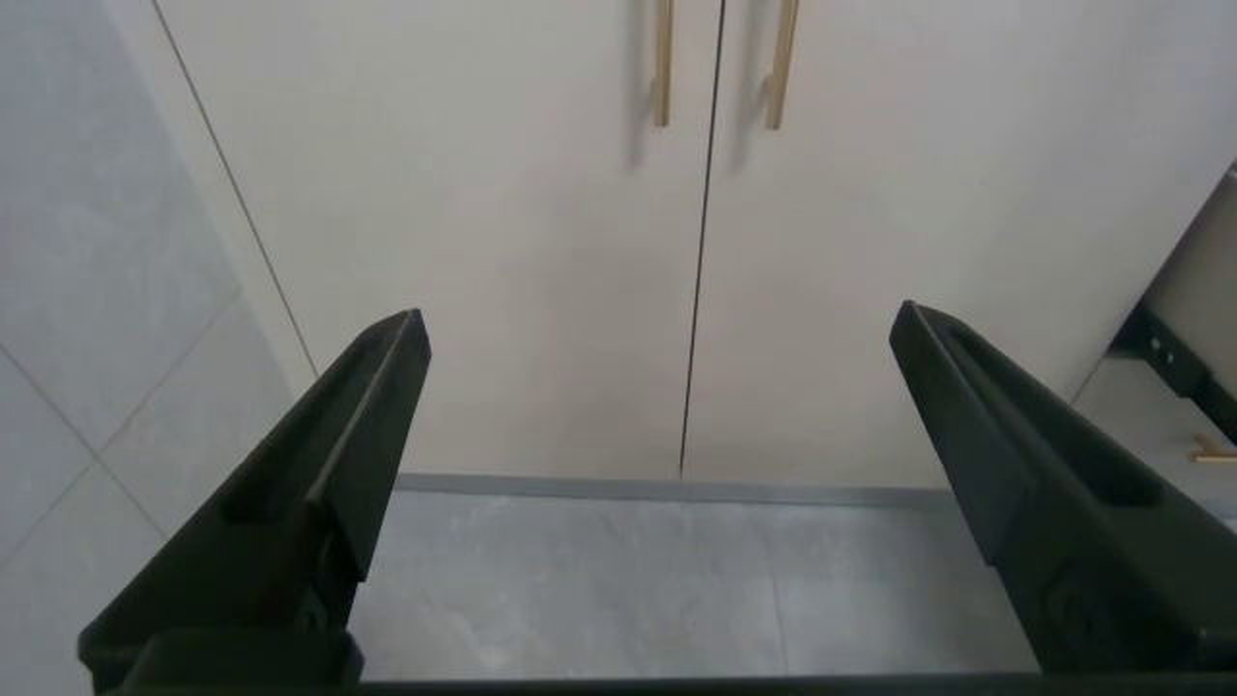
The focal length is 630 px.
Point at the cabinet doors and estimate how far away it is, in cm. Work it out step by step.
Location: (872, 290)
Opposite edges: (708, 244), (1174, 244)
Apparent size = 1174 - 708 = 466 px
Physical size ≈ 39.4 cm
Depth = focal length × physical size / apparent size = 630 × 39.4 / 466 = 53.3 cm
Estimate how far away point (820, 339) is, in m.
0.613
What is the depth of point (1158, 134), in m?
0.458
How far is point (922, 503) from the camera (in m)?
0.852
